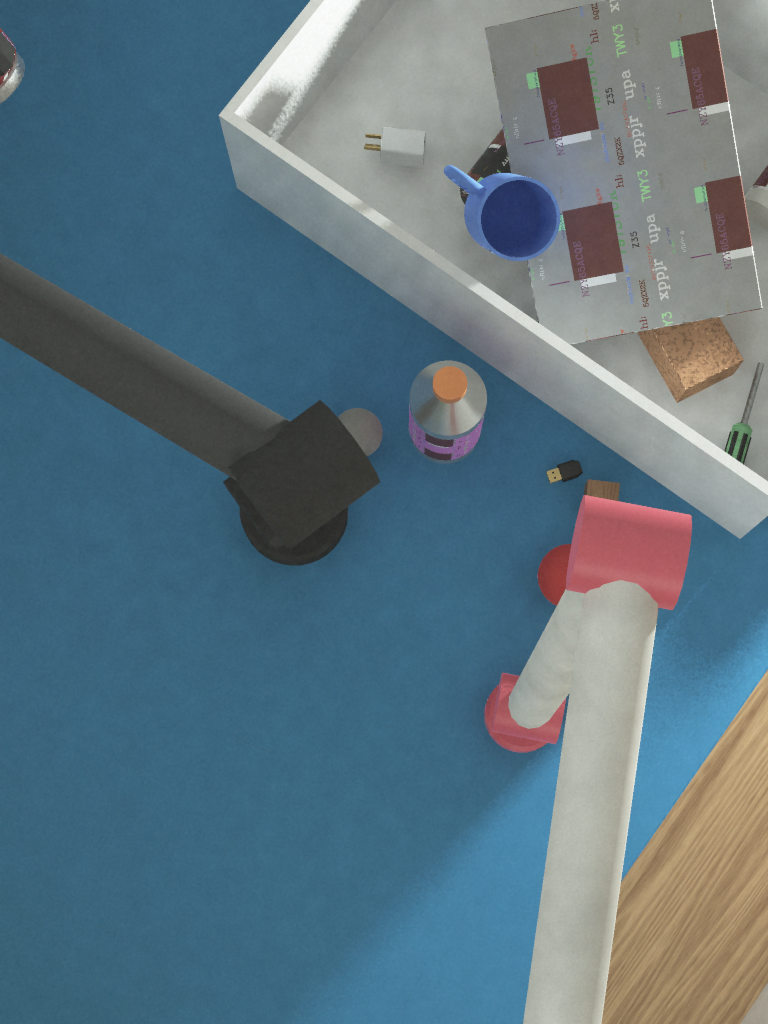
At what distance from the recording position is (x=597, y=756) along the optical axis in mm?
849

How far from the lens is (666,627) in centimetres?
154.5

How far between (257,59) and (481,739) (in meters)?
0.71

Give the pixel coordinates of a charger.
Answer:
(400, 146)

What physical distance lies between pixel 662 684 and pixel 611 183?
463mm

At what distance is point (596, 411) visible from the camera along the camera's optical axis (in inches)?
59.18

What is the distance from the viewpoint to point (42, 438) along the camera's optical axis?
1.58m

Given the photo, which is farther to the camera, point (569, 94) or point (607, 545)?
point (569, 94)

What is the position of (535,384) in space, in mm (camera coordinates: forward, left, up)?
(1554, -143, 121)

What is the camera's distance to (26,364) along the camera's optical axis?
5.245 ft

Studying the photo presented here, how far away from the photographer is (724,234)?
1.47 meters

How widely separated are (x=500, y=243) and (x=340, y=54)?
11.25 inches

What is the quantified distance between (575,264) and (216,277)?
360 millimetres

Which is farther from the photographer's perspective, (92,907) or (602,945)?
(92,907)

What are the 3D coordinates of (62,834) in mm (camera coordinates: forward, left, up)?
(1513, 296, -297)

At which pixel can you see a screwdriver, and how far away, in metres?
(741, 429), 1.557 metres

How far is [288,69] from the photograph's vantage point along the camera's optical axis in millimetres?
1516

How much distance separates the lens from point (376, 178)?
1.63 meters
